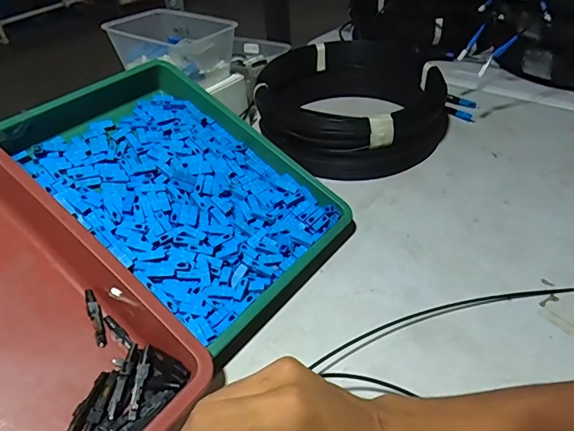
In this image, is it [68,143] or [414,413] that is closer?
[414,413]

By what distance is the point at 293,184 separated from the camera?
1.687ft

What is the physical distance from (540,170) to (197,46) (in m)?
0.486

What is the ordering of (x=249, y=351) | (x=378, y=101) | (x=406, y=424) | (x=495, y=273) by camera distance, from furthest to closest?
1. (x=378, y=101)
2. (x=495, y=273)
3. (x=249, y=351)
4. (x=406, y=424)

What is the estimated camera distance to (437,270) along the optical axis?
1.536 ft

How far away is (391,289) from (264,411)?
10.21 inches

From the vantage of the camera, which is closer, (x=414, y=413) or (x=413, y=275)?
(x=414, y=413)

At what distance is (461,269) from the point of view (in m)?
0.466

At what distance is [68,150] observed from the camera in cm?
49.4

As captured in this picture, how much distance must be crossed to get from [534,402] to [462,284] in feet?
0.590

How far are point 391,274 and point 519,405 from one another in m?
0.207

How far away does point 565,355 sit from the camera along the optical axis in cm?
37.8

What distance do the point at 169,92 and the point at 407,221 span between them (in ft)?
1.101

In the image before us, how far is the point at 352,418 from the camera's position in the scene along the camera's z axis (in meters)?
0.249

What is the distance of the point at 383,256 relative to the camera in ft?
1.605

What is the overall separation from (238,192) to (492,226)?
0.948ft

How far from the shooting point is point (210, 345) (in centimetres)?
38.5

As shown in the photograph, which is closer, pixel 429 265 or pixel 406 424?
pixel 406 424

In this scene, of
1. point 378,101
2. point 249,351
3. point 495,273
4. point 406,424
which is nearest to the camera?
point 406,424

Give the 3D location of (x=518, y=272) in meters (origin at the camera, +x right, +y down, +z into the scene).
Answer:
(0.233, 0.057, 0.452)

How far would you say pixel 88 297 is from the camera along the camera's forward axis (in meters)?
0.411

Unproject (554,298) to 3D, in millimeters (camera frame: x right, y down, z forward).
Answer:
(250, 78, 419)

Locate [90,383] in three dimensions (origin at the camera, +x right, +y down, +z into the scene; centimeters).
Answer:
(-15.8, 13.5, 37.1)
